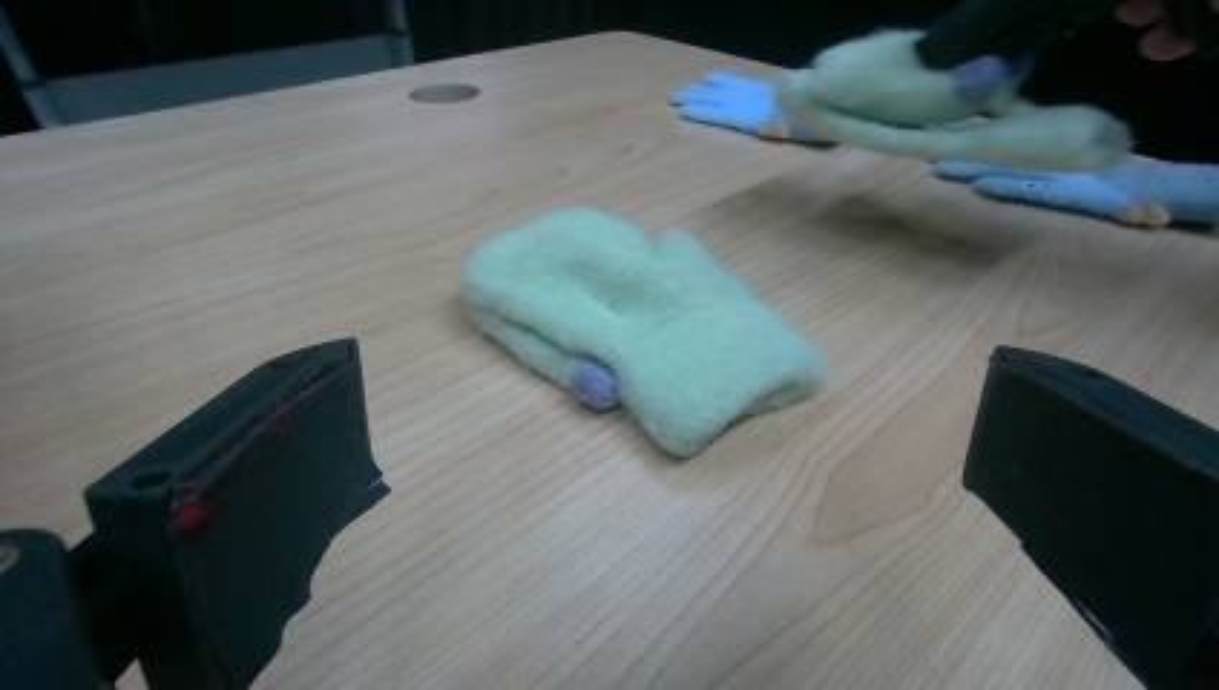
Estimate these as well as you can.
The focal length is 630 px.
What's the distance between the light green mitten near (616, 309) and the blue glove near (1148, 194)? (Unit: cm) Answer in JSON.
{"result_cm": 27.0}
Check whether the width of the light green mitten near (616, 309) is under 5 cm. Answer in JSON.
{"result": false}
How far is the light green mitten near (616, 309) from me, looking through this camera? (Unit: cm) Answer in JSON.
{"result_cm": 19.9}
